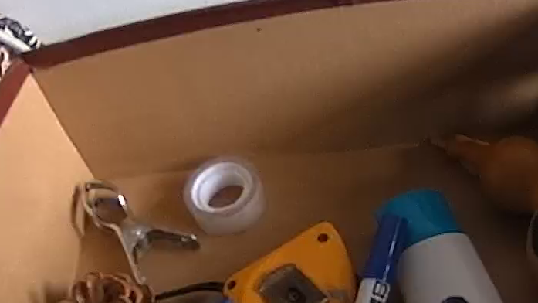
Operator: In a horizontally flipped copy of this photo, which side of the metal clip at (131,222) would the tape roll at (224,191) be on: left or right?
Robot: left
Operator: Suppose the metal clip at (131,222) got nudged directly away from the tape roll at (224,191). Would it move to the left or right in the image?
Robot: left
Operator: Which side of the teal cap at (424,216) would I tap, left or right as seen in the image, to move it closer to the yellow tape measure at (293,295)?
Robot: right
Operator: In a top-to-bottom list of what's in the photo, would the yellow tape measure at (293,295) be placed after the metal clip at (131,222)?
Robot: yes
Operator: If a gripper meant to grasp the rightmost of the teal cap at (424,216) or the yellow tape measure at (293,295) in the image slipped onto the other one, which did it end up grasping?
Robot: the yellow tape measure
